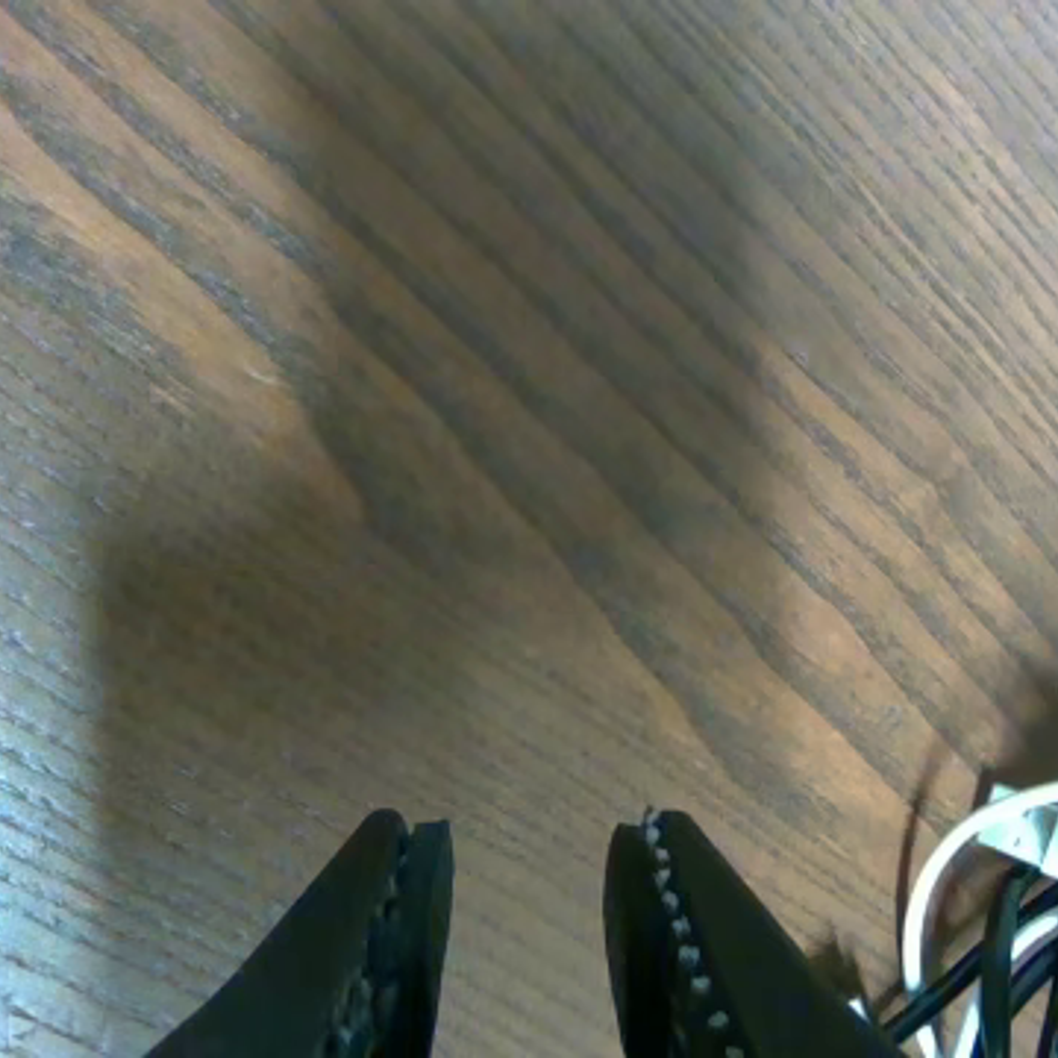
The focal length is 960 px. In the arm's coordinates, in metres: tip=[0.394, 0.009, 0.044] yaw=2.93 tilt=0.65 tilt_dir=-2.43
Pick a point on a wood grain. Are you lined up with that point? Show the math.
Wood grain: at (515, 415)
Where the gripper would land if it went straight down: (377, 765)
Offset right in the picture ≈ 0.021 m
Offset up in the picture ≈ 0.055 m
Picture right, in the arm's axes = (cos(yaw), sin(yaw)) = (cos(2.93), sin(2.93)) = (-0.978, 0.210)
Picture up, in the arm's axes = (-sin(yaw), cos(yaw)) = (-0.210, -0.978)
Move = offset right × picture right + offset up × picture up = 0.021 × (-0.978, 0.210) + 0.055 × (-0.210, -0.978) = (-0.032, -0.049) m
New position = tip + move = (0.394, 0.009) + (-0.032, -0.049) = (0.362, -0.040) m
Distance to move = √((-0.032)² + (-0.049)²) = 0.059 m
Lined up (within 0.02 m)? 0.059 ≥ 0.02, so no
